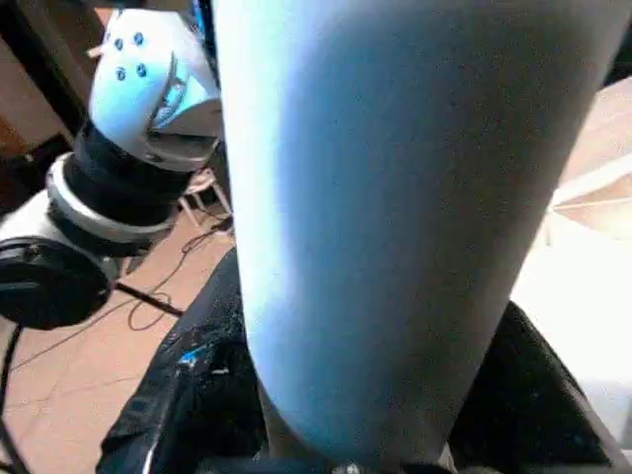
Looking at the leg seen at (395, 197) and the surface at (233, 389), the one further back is the surface at (233, 389).
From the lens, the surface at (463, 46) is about 3.7 centimeters away.
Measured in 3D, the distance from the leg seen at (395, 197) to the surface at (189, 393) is 4.7 centimeters.
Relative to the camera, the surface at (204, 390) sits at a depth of 6.7 centimeters.
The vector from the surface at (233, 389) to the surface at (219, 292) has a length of 2.1 centimeters.
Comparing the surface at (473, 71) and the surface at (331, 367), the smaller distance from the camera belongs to the surface at (473, 71).
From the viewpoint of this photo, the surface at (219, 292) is 8.4 centimeters away.
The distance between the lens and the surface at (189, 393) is 6.5 centimeters.
